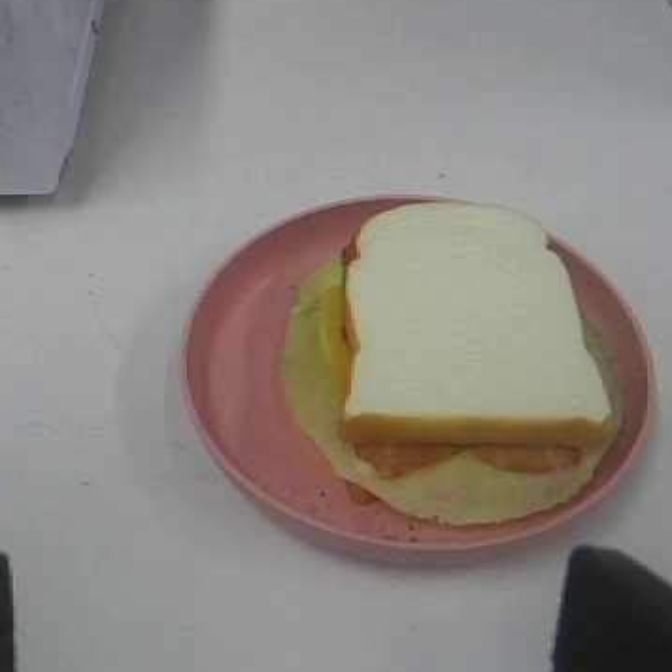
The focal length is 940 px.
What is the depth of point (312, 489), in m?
0.410
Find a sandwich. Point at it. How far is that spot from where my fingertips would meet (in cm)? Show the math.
Where the fingertips would meet: at (286, 617), depth ≈ 12.0 cm
Sandwich: at (455, 389), depth ≈ 38.2 cm
Ahead = object depth − fingertip depth = 38.2 − 12.0 = 26.2 cm
Right of the fingertips ≈ 6.9 cm
Down from the fingertips ≈ -2.4 cm
Total distance = √(ahead² + right² + down²) = √(26.2² + 6.9² + (-2.4)²) = 27.2 cm
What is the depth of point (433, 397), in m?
0.380
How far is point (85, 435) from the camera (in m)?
0.439
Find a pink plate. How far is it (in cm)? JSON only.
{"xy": [250, 429], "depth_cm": 43.2}
